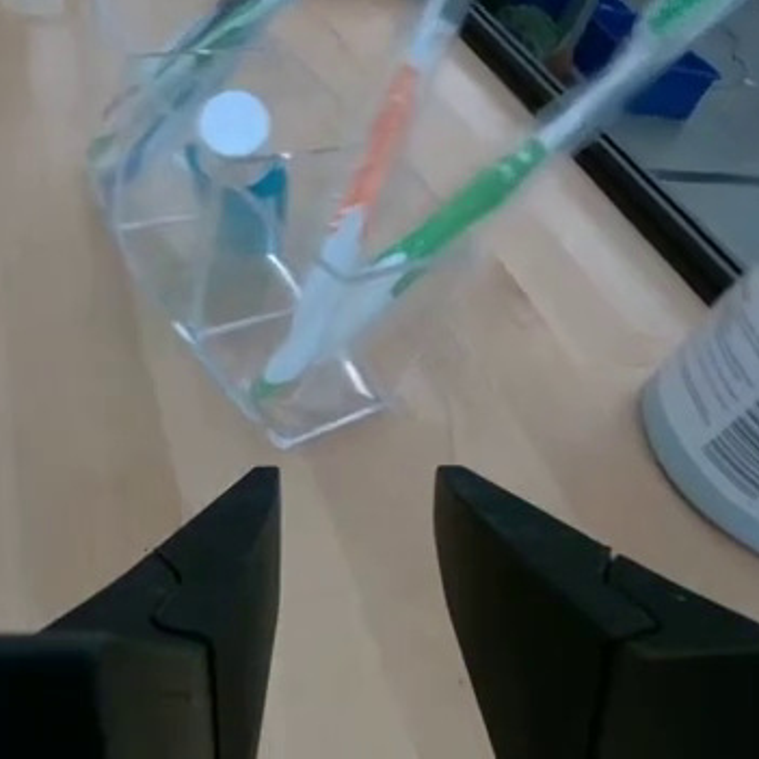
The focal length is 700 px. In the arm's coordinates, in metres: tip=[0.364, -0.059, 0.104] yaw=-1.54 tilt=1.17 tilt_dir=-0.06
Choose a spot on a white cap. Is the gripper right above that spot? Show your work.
White cap: pixel (234, 120)
Where the gripper would land: (249, 726)
Error right in the image ~ -0.026 m
Error up in the image ~ 0.155 m
Image right, in the arm's axes = (cos(yaw), sin(yaw)) = (cos(-1.54), sin(-1.54)) = (0.031, -1.000)
Image up, in the arm's axes = (-sin(yaw), cos(yaw)) = (1.000, 0.031)
Move = error right * image right + error up * image up = -0.026 * (0.031, -1.000) + 0.155 * (1.000, 0.031) = (0.154, 0.031) m
Goal = tip + move = (0.364, -0.059) + (0.154, 0.031) = (0.518, -0.028) m
Distance to move = sqrt(0.154**2 + 0.031**2) = 0.157 m
Lined up (within 0.02 m)? 0.157 >= 0.02, so no
